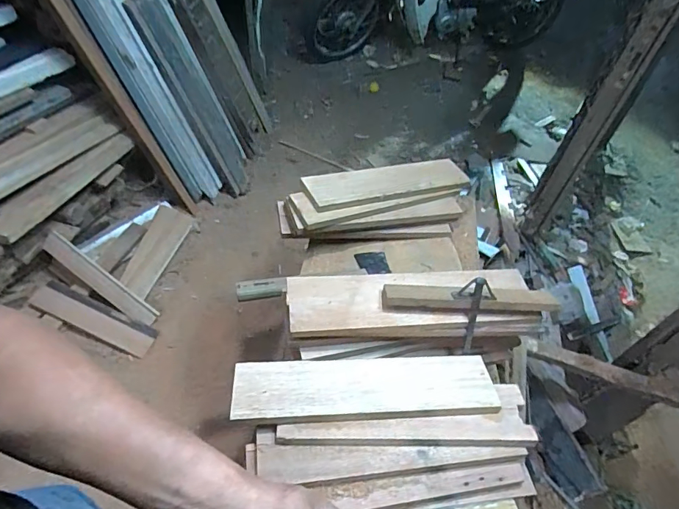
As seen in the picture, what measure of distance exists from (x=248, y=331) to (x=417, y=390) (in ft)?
3.155

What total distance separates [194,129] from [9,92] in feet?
2.059

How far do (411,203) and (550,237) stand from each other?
106.3cm

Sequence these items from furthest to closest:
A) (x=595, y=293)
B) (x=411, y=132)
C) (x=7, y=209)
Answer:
(x=411, y=132)
(x=595, y=293)
(x=7, y=209)

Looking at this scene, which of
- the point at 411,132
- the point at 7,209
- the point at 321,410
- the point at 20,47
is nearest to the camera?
the point at 321,410

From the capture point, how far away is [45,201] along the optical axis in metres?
1.457

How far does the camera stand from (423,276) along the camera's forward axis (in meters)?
0.844

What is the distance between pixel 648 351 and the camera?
1.068 m

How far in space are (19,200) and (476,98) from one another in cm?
240.2

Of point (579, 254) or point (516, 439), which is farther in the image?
point (579, 254)

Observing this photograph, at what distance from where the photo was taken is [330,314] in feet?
2.565

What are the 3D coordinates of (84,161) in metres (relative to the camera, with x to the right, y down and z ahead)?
(-0.931, -0.340, 1.622)

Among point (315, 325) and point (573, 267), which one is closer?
point (315, 325)

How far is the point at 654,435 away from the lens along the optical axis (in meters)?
1.753

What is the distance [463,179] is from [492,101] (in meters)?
1.785

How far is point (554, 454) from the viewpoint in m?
1.142

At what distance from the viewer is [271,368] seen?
0.769 metres

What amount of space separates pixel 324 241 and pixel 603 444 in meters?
1.258

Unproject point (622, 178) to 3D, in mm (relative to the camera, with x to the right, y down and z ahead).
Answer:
(1516, -408, 2380)

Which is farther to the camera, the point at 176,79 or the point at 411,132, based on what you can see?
the point at 411,132

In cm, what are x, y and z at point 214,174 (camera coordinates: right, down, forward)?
(-55.5, -35.3, 196.4)

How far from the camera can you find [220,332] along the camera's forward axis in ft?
5.242

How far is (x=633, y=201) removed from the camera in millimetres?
2323
